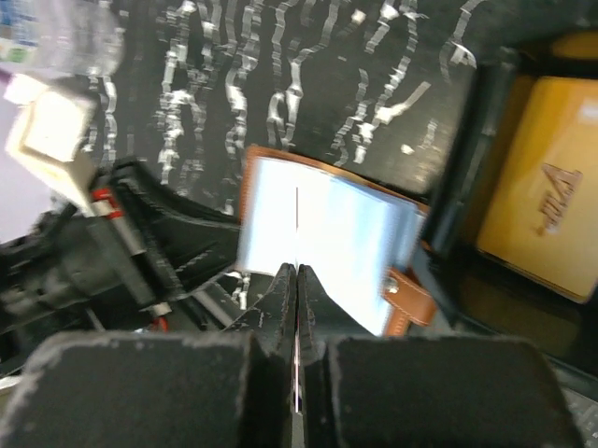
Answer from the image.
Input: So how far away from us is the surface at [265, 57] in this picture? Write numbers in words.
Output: Twenty-eight centimetres
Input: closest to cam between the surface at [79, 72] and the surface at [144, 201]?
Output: The surface at [144, 201]
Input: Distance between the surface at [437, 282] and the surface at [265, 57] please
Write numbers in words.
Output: Twenty-one centimetres
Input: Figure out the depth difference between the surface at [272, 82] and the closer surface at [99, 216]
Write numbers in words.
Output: Six centimetres
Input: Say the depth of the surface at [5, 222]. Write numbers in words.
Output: Fifty-seven centimetres
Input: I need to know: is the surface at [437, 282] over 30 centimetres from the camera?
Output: No
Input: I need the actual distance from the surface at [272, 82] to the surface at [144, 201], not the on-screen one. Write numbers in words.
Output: Thirteen centimetres
